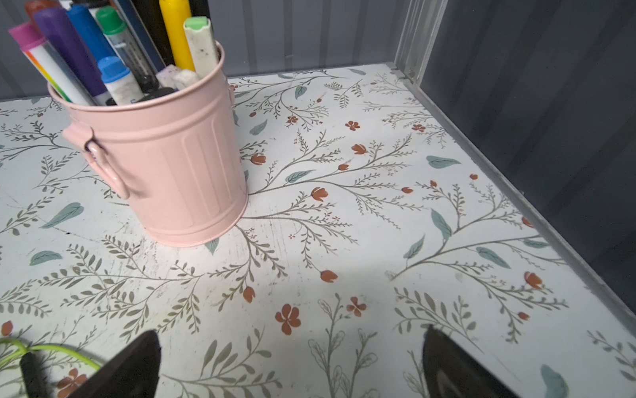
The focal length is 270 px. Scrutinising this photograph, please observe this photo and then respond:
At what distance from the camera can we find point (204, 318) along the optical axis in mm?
167

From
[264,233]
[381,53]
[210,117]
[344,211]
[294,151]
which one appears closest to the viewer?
[210,117]

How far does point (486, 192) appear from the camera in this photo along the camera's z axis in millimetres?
257

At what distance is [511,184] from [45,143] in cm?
50.3

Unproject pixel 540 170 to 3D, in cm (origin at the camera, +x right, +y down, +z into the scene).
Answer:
(21.8, -2.7, 28.3)

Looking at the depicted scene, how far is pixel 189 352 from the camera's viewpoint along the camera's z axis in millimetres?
154

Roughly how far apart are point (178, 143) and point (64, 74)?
52 mm

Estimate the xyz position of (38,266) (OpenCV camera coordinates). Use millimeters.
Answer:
(-202, 45, 176)

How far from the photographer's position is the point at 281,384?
15.0 centimetres

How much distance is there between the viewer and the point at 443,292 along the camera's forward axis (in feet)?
0.631

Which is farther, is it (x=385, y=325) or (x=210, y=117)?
(x=385, y=325)

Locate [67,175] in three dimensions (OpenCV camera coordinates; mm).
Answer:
(-236, -21, 231)

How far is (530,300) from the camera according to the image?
195mm

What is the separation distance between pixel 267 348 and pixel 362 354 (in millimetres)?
57

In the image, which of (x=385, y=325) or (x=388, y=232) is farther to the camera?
(x=388, y=232)

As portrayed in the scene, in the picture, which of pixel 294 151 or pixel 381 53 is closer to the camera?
pixel 294 151

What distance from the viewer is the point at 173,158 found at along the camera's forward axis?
0.451 ft

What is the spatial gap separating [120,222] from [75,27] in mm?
143

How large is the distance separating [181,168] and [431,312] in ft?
0.584

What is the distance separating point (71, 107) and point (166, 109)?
0.041 meters

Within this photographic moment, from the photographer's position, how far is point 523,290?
0.199 m

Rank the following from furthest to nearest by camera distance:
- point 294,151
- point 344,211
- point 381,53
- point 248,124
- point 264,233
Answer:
point 381,53 > point 248,124 > point 294,151 > point 344,211 > point 264,233

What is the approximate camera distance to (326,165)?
10.34 inches
